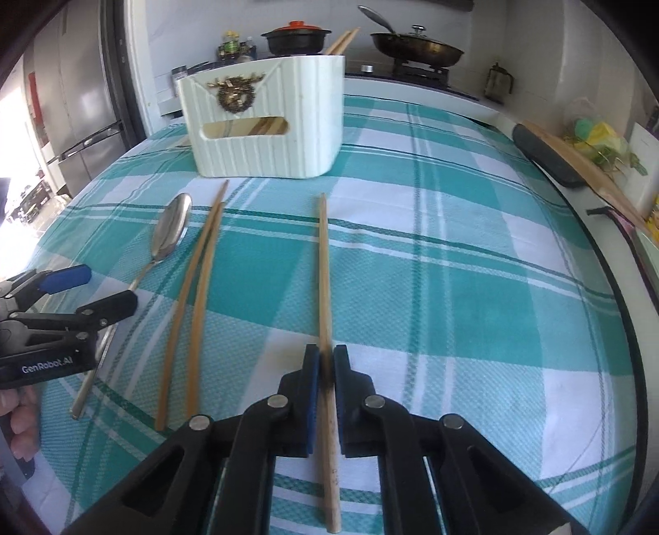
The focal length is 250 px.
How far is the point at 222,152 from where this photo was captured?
8.71 inches

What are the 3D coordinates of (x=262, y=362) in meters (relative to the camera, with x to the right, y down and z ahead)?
(-0.033, 0.041, 0.126)

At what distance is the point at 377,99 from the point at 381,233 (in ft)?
1.689

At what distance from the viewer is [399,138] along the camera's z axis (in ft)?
1.059

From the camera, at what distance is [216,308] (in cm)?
14.7

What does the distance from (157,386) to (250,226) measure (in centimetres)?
13.7

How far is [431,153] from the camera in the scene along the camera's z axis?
29.3cm

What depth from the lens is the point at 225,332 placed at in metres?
0.137

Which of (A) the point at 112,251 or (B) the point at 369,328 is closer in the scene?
(B) the point at 369,328

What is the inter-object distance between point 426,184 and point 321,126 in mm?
122

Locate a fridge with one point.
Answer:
(82, 115)

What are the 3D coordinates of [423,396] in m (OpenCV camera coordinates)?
(0.050, 0.057, 0.114)

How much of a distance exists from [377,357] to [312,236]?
0.099 m

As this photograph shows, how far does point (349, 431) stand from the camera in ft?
0.219

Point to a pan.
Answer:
(416, 49)

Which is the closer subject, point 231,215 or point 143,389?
point 143,389

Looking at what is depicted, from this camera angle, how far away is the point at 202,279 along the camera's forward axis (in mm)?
155

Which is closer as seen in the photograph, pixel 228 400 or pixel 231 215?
pixel 228 400

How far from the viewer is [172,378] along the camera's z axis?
11.7 centimetres
